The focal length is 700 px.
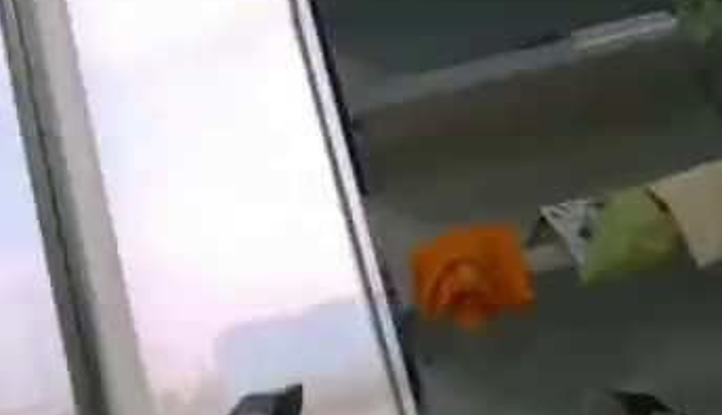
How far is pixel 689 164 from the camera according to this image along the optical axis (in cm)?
153.0

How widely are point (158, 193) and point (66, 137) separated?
0.27 metres

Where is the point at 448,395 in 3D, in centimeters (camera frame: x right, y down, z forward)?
(18.1, 38.6, 140.4)

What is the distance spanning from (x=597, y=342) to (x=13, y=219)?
1390 millimetres

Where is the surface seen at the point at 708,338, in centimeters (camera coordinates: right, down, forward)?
(74.8, 28.2, 143.2)

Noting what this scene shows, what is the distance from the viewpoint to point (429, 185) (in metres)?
1.51

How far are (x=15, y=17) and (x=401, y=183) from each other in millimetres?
1093

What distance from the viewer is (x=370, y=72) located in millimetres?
1558

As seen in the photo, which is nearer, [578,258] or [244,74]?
[578,258]

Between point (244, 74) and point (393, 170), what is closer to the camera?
point (393, 170)

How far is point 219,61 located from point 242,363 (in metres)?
0.75

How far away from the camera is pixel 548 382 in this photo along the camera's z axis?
141.0 cm

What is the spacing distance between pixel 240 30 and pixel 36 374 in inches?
38.00

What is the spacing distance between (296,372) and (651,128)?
0.99 meters

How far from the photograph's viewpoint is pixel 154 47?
5.856 ft

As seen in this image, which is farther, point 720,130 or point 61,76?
point 61,76

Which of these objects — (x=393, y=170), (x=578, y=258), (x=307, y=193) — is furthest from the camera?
(x=307, y=193)

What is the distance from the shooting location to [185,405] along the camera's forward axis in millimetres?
1633

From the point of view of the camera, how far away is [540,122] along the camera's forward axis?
1.52 meters

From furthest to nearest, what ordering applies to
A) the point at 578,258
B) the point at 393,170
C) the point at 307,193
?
1. the point at 307,193
2. the point at 393,170
3. the point at 578,258

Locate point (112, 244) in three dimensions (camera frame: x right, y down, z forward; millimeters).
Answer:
(-593, 89, 1699)

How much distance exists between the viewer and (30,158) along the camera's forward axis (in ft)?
5.66

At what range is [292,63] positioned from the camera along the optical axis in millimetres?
1769
